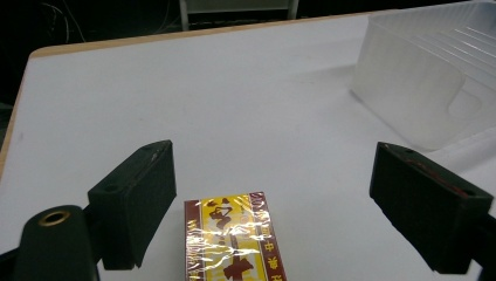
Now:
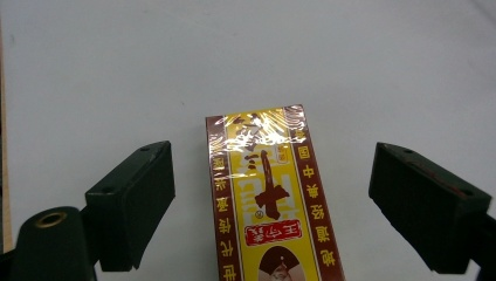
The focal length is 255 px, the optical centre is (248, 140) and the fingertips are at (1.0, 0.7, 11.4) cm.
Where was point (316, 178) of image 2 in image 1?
[275, 251]
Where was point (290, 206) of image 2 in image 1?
[254, 277]
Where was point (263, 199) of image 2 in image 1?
[231, 271]
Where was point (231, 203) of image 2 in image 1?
[202, 275]
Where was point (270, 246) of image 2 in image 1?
out of view
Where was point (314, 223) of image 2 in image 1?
out of view
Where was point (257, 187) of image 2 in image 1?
[226, 261]
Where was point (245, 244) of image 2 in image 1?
out of view
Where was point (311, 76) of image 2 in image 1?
[271, 171]
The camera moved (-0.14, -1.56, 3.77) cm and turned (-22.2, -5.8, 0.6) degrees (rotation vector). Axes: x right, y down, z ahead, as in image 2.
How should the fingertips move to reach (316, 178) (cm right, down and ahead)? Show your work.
Match in image 1: (275, 251)
Lens distortion: small
With the camera's turn undone = (275, 251) rotated by (22.2, 5.8, -0.6) degrees = (299, 146)
Parallax in y = 146 - 178 = -32 px
Pixels from centre = 146 - 140 = 6 px
Depth = (focal length * move down - pixels from centre * move ahead) / parallax = (255 * (-1.56) - 6 * 3.77) / (-32) = (-397.8 - 22.62) / (-32) = -420.42 / (-32) = 13.1 cm
Right of the camera = (x - centre x) * depth / focal length = (316 - 248) * 13.1 / 255 = 3.5 cm
Down from the camera = (y - centre y) * depth / focal length = (178 - 140) * 13.1 / 255 = 2.0 cm
Offset = (right, down, depth) - fingertips = (3.5, 2.0, 13.1) - (1.0, 0.7, 11.4) = (2.5, 1.3, 1.7) cm
Between the fingers? maybe
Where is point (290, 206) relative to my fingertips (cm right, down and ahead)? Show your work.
Match in image 1: (254, 277)
Lens distortion: small
With the camera's turn undone = (254, 277) rotated by (22.2, 5.8, -0.6) degrees = (279, 167)
Parallax in y = 167 - 206 = -39 px
Pixels from centre = 167 - 140 = 27 px
Depth = (focal length * move down - pixels from centre * move ahead) / parallax = (255 * (-1.56) - 27 * 3.77) / (-39) = (-397.8 - 101.79) / (-39) = -499.59 / (-39) = 12.8 cm
Right of the camera = (x - centre x) * depth / focal length = (290 - 248) * 12.8 / 255 = 2.1 cm
Down from the camera = (y - centre y) * depth / focal length = (206 - 140) * 12.8 / 255 = 3.3 cm
Offset = (right, down, depth) - fingertips = (2.1, 3.3, 12.8) - (1.0, 0.7, 11.4) = (1.1, 2.6, 1.4) cm
Between the fingers? no
